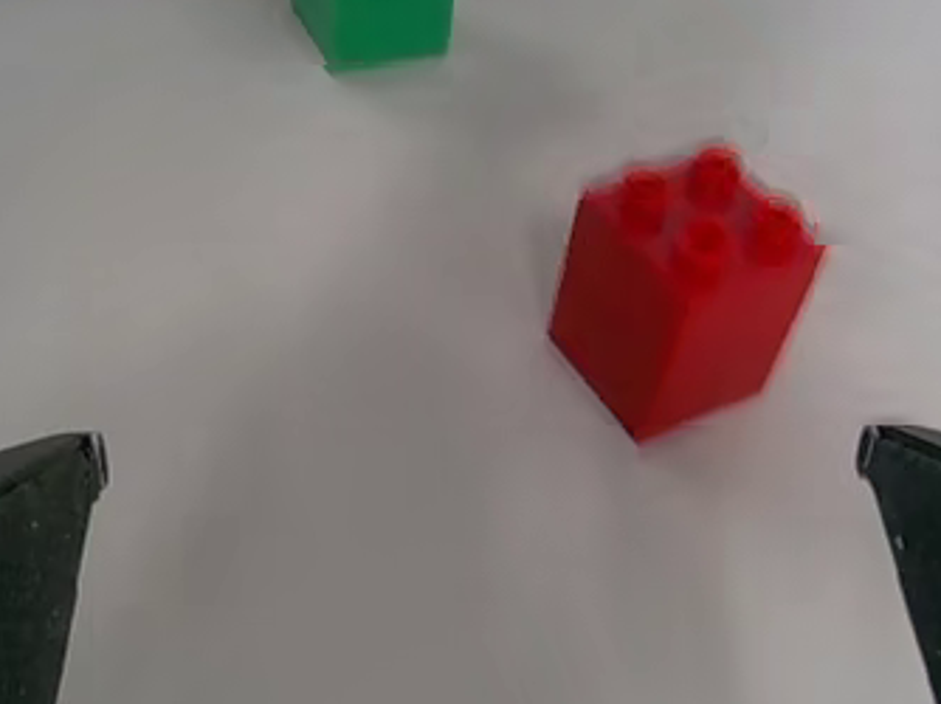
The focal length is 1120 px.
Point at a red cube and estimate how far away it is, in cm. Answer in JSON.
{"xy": [688, 274], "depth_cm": 17.8}
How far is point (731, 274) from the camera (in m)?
0.180
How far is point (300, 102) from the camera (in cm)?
26.2
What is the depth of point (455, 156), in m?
0.253
